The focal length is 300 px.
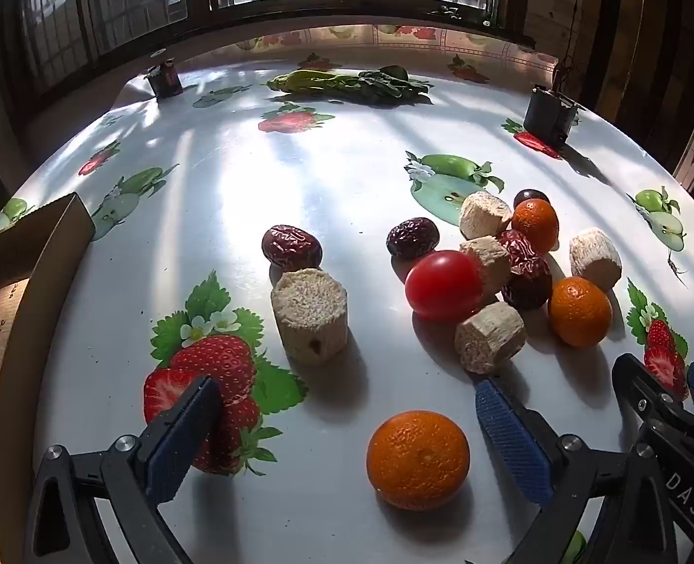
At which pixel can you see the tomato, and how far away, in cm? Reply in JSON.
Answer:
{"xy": [444, 285], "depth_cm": 11.5}

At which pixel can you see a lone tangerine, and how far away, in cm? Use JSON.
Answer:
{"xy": [418, 460], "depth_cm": 7.4}

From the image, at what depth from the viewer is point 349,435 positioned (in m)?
0.101

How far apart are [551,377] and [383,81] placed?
329mm

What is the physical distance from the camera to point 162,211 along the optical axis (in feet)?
0.601

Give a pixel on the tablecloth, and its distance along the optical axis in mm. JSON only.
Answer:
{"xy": [341, 194], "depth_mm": 186}

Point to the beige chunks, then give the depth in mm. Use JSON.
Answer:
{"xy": [310, 315], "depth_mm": 106}

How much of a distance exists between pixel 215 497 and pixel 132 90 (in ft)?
2.271

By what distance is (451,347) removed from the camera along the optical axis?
122 millimetres

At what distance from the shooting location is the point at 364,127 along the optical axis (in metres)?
0.251

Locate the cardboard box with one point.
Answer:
[31, 272]

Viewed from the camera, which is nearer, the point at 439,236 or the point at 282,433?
the point at 282,433

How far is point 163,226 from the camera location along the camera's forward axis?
173 mm

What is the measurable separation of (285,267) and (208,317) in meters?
0.044

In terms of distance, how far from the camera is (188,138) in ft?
0.852

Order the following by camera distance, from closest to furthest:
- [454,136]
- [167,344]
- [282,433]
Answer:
[282,433] < [167,344] < [454,136]

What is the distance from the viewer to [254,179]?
0.651 ft

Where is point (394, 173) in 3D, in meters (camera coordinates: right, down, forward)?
(0.033, -0.076, 0.201)

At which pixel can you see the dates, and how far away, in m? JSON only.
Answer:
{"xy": [292, 248], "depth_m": 0.134}

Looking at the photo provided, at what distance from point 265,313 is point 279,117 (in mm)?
233

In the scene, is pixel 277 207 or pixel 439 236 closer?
pixel 439 236

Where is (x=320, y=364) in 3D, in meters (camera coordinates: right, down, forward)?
(-0.010, 0.032, 0.116)

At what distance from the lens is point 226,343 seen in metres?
0.124
